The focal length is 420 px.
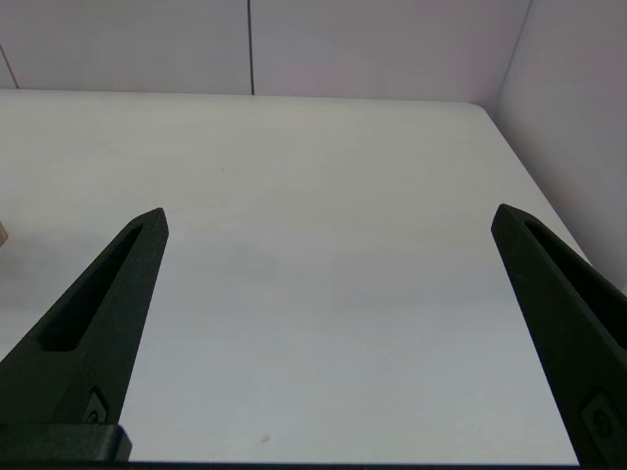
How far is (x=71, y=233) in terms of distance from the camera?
15.21 inches

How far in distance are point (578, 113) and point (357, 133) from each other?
24.9cm

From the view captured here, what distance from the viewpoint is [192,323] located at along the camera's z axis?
0.310m

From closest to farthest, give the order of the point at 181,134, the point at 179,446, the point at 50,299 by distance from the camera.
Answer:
the point at 179,446
the point at 50,299
the point at 181,134

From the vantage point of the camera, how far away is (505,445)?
0.251 metres

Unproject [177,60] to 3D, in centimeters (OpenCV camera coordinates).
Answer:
(-20.4, -26.2, 62.3)

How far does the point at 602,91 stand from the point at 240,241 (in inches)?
15.26

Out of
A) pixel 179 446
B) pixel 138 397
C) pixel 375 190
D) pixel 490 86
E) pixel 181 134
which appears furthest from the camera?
pixel 490 86

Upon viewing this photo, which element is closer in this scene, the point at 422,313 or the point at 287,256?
the point at 422,313

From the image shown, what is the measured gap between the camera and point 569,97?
1.608ft

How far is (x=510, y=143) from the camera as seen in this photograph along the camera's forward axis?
618 millimetres

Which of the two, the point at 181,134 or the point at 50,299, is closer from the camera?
the point at 50,299

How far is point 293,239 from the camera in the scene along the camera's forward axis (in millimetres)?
391

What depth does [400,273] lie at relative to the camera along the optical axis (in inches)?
14.22

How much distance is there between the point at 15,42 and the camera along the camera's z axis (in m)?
0.607

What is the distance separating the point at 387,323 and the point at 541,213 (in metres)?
0.232

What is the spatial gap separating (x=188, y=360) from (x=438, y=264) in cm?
22.1

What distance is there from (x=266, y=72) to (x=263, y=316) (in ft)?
1.453

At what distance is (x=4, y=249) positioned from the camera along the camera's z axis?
36.5cm

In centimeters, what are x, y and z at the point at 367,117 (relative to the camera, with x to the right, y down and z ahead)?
(7.7, -16.9, 61.3)

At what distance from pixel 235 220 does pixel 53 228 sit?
0.174 metres

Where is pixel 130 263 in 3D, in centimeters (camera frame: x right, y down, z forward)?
(-4.3, 0.7, 9.5)

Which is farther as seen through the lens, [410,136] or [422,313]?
[410,136]
